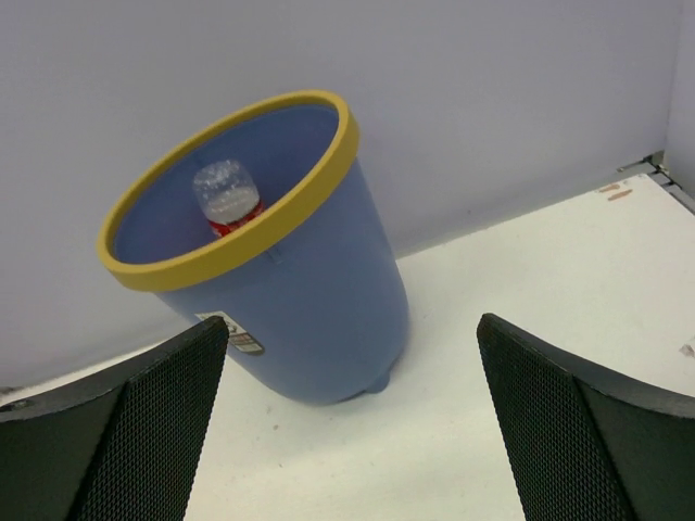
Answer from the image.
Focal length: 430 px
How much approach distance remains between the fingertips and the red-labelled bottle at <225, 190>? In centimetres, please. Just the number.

25.9

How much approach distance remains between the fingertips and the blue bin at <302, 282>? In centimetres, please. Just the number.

12.3

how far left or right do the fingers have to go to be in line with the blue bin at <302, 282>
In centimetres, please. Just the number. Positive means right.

-4.1

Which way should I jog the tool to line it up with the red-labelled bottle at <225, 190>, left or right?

left

